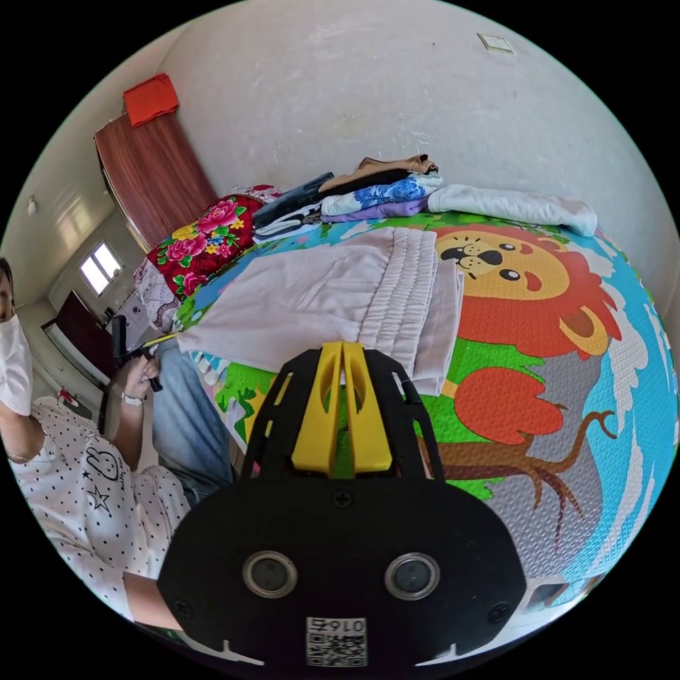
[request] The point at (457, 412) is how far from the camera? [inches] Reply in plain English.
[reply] 5.8 inches from the camera.
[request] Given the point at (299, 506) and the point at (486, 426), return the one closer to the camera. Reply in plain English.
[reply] The point at (299, 506) is closer.
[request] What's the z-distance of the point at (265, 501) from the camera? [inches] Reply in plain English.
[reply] Looks like 1.7 inches.
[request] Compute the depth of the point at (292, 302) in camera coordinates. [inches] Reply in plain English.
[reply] Roughly 12.1 inches from the viewpoint.
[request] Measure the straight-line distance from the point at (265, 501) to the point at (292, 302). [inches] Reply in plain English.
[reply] It comes to 11.6 inches.
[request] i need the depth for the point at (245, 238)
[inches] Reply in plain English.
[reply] About 35.0 inches.
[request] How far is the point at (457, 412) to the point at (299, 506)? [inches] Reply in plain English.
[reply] My estimate is 6.1 inches.
